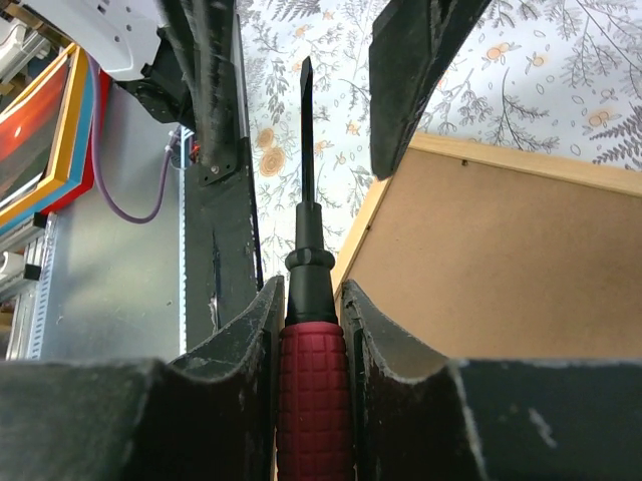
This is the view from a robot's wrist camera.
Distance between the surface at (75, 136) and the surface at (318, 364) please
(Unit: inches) Best guess: 30.1in.
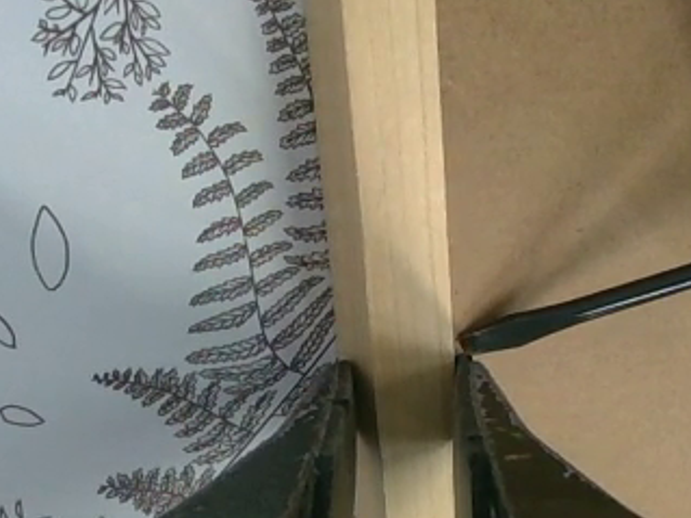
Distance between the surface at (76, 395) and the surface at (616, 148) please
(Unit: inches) Best guess: 4.1in.
